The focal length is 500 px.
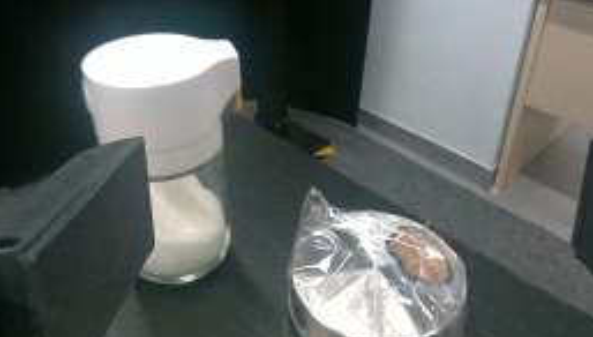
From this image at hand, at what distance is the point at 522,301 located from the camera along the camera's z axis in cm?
27.0

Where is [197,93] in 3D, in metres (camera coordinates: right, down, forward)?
(-0.043, -0.033, 0.221)

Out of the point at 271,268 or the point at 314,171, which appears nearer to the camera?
the point at 271,268

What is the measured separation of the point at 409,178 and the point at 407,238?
165.5 centimetres

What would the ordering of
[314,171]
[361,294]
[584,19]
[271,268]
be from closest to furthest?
[361,294], [271,268], [314,171], [584,19]

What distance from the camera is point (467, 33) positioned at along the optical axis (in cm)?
164.6

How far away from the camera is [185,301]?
0.273m

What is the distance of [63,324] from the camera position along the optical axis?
7.2cm

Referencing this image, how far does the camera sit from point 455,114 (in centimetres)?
180.3

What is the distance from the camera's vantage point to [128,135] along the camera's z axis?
22.4cm

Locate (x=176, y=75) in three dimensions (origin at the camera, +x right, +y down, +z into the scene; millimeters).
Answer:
(-51, -40, 216)

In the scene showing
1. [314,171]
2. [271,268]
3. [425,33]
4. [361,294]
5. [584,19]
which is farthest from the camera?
[425,33]

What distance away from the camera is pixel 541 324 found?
10.18 inches

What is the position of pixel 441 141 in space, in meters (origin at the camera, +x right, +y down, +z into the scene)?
(0.559, -0.103, 1.906)

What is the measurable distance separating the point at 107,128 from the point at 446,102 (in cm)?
172.2

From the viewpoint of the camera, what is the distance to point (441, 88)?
1808mm

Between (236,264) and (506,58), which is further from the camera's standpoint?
(506,58)

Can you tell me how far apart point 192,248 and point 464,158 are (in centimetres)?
170.4

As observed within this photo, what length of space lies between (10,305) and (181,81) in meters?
0.158

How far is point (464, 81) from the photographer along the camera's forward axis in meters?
1.724

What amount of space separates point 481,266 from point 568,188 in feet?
5.676

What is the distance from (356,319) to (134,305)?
0.167m

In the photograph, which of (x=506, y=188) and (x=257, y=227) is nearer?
(x=257, y=227)
